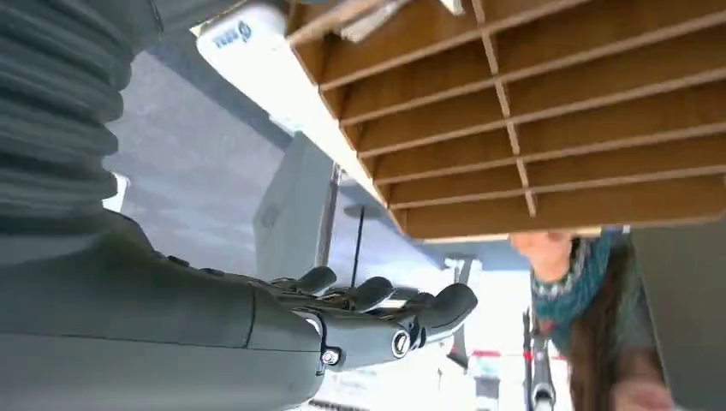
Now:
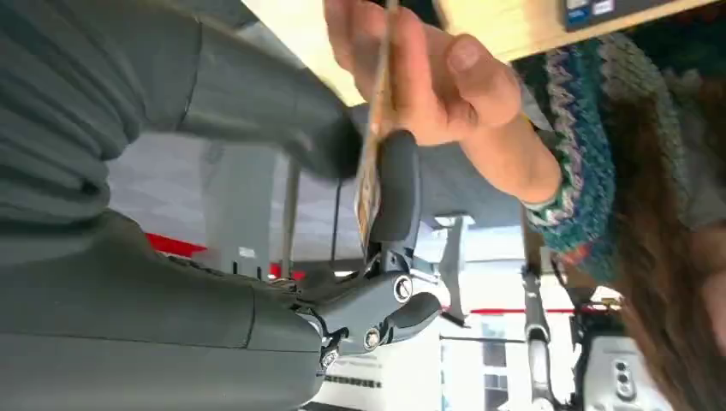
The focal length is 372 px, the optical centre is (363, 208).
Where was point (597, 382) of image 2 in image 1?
out of view
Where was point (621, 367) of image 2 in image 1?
out of view
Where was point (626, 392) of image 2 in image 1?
out of view
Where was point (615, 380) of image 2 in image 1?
out of view
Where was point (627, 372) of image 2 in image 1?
out of view
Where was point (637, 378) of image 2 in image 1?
out of view
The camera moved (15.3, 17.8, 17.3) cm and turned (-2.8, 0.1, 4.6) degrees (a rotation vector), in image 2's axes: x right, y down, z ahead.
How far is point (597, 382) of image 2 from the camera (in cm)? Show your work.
Same point in image 1: out of view, so can't triangulate
Depth by eye ≈ 143.3 cm
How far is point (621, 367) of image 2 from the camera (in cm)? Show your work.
Same point in image 1: out of view, so can't triangulate
Depth by eye ≈ 140.2 cm
